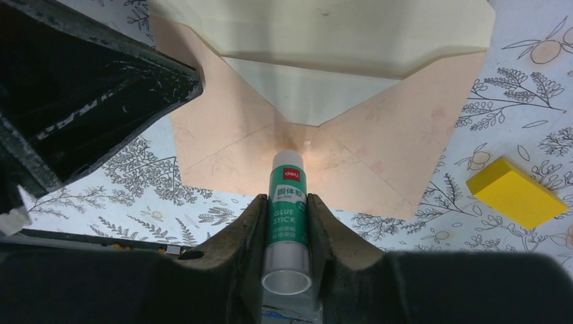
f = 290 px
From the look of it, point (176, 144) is 186 mm from the camera.
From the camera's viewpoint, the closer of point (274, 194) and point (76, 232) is point (274, 194).
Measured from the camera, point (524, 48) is 132 mm away.
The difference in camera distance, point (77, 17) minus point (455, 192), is -81 mm.
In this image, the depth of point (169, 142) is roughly 189 mm.
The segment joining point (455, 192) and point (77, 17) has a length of 213 mm.
